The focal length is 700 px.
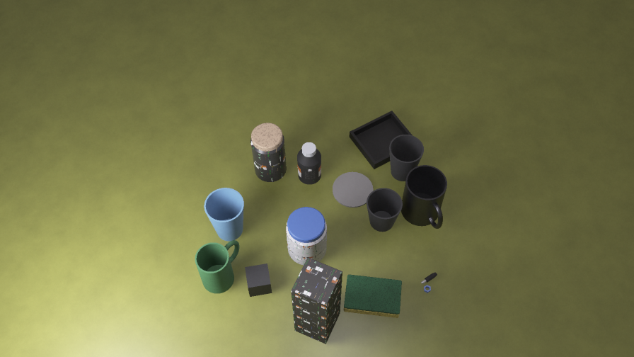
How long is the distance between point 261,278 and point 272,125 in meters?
0.325

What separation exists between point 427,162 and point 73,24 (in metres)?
0.990

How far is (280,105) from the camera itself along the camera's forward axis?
1.686m

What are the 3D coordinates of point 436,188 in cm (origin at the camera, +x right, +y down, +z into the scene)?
(25.6, 2.1, 150.3)

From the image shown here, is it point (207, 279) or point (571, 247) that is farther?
point (571, 247)

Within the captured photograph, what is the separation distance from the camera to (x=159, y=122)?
5.447ft

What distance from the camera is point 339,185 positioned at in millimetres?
1560

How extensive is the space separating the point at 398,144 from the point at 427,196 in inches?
5.21

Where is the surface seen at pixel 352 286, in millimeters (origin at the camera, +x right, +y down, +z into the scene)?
(71, 217, 1408)

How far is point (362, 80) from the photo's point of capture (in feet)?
5.663

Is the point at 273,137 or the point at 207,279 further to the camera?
the point at 273,137

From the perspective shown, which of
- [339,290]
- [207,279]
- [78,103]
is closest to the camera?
[339,290]

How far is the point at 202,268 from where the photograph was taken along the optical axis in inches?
56.03

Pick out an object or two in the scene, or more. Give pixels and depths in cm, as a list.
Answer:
- cup (383,207): 151.6 cm
- coaster (352,189): 155.4 cm
- mug (214,261): 144.4 cm
- cube (258,280): 139.4 cm

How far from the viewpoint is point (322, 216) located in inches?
54.75

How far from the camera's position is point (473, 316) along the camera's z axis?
4.588 feet

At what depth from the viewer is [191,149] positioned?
5.310 feet

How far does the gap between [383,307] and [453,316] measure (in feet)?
0.468
